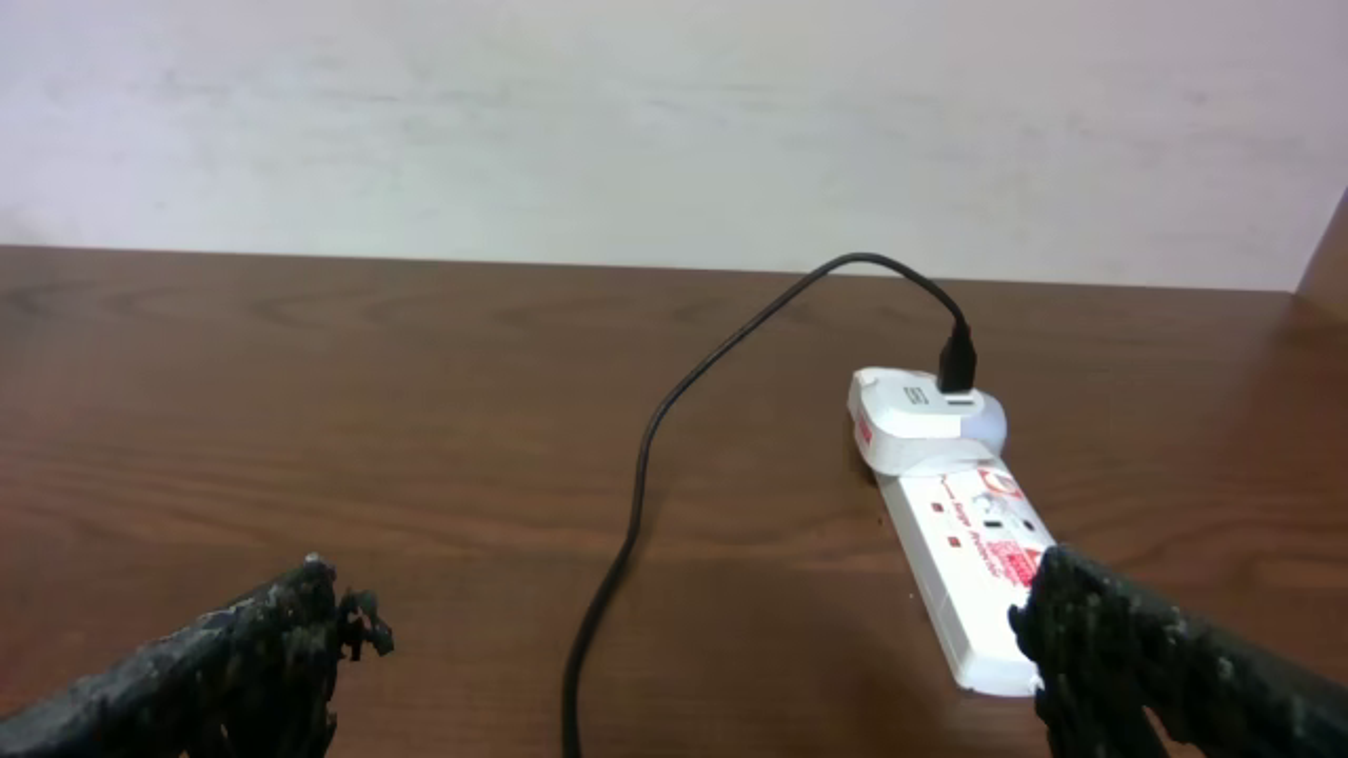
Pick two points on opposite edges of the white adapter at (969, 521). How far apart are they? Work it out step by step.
Actual span ≈ 6.7 cm
Edges: (903, 549), (1026, 499)
Span in pixels = √((1026 − 903)² + (549 − 499)²) = 133 px
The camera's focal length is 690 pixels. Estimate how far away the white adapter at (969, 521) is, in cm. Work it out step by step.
Depth = focal length × actual span ÷ span in pixels = 690 × 6.7 ÷ 133 = 34.8 cm
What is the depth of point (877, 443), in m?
0.34
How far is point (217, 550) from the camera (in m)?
0.32
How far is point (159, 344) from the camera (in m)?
0.49
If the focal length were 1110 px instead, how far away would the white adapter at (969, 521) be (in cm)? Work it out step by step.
Depth = focal length × actual span ÷ span in pixels = 1110 × 6.7 ÷ 133 = 55.9 cm
